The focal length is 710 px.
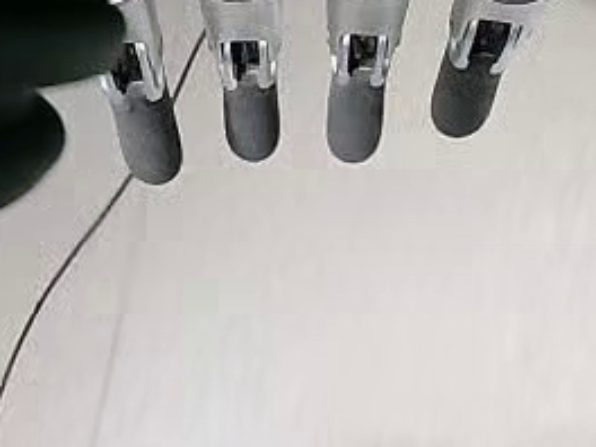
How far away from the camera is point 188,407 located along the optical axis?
0.64 metres

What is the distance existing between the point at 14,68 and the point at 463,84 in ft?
0.45

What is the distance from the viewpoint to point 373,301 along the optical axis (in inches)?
23.83

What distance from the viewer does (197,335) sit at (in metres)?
0.68

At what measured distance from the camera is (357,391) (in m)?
0.57

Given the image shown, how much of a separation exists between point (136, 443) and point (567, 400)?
1.246ft

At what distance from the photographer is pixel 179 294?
71.4cm

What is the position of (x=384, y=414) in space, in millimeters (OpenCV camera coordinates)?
(69, 151, 555)

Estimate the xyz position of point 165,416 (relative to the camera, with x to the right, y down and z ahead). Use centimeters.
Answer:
(-12.3, 17.8, 64.6)

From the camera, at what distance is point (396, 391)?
55.8cm

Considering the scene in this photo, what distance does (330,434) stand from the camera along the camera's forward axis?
56.6 centimetres

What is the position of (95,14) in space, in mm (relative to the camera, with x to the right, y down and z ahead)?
(-16, -16, 58)

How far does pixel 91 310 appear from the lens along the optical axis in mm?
761

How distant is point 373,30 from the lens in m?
0.15

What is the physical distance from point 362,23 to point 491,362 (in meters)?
0.43
